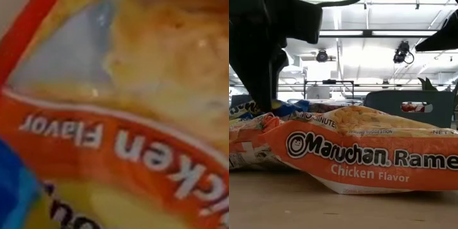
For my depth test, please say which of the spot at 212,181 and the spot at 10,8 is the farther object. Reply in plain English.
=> Of the spot at 212,181 and the spot at 10,8, the one sitting further away is the spot at 10,8.
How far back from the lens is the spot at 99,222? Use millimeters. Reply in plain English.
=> The camera sees the spot at 99,222 at a depth of 125 mm.
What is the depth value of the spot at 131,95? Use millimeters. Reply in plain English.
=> The z-distance from the camera to the spot at 131,95 is 131 mm.
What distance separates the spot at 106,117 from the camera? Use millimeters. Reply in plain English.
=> The camera sees the spot at 106,117 at a depth of 130 mm.
